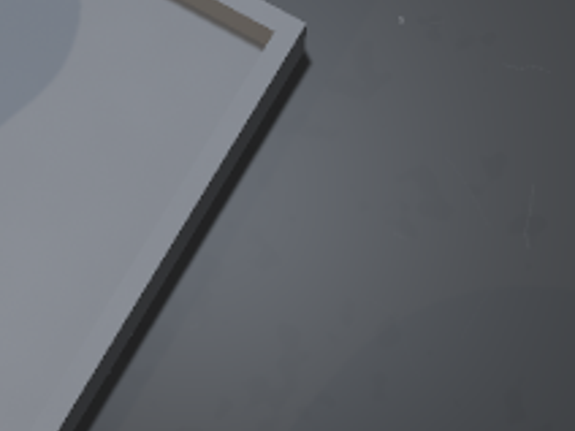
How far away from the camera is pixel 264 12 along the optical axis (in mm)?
187

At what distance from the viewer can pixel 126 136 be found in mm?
189

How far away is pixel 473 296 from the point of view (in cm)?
18.2

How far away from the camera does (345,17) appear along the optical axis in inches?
7.85

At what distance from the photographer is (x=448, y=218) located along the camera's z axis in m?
0.19

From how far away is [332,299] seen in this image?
182mm

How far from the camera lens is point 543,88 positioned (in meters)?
0.20
